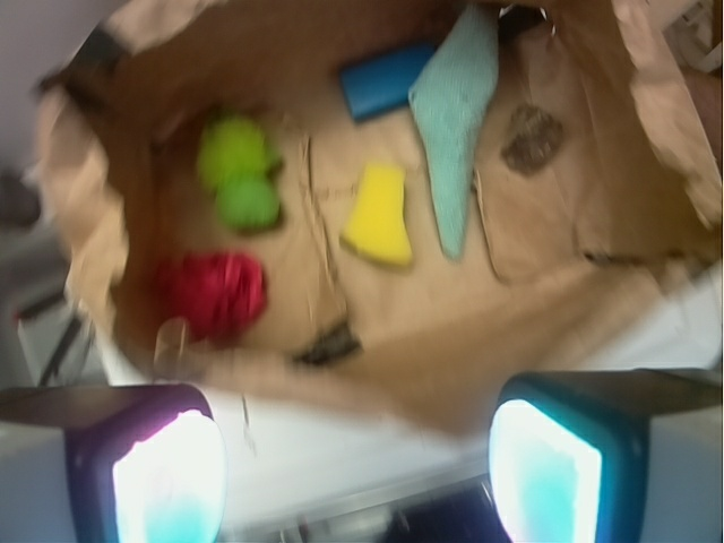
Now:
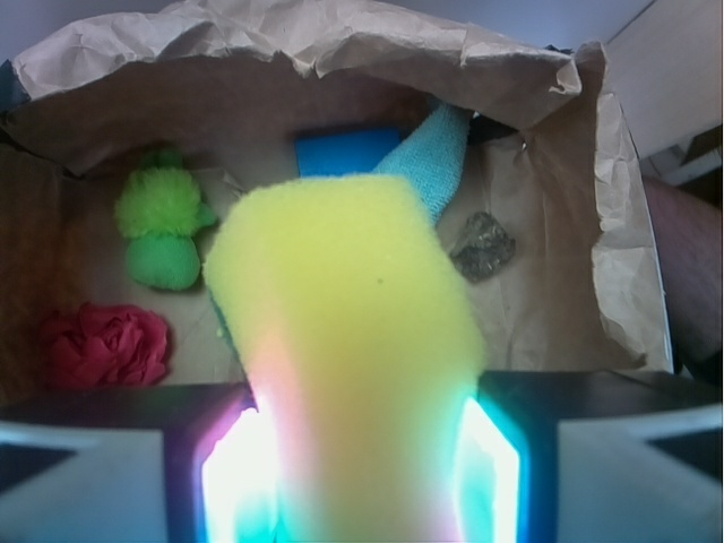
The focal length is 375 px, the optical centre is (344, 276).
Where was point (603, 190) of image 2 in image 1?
[628, 31]
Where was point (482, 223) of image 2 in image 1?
[526, 114]
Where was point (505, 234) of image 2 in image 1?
[550, 119]
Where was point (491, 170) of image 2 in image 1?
[526, 63]
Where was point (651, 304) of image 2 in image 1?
[693, 127]
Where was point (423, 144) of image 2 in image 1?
[457, 46]
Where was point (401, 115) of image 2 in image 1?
[430, 29]
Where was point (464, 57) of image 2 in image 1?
out of view
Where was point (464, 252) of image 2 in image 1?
[514, 145]
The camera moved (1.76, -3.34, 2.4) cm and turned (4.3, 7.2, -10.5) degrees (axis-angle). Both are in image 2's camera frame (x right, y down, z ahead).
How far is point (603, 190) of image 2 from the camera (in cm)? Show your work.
Match in image 1: (628, 31)
Lens distortion: too large to triangulate
Depth by eye ≈ 12.4 cm
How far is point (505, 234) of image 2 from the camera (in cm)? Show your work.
Match in image 1: (550, 119)
Lens distortion: too large to triangulate
Depth by eye ≈ 21.4 cm
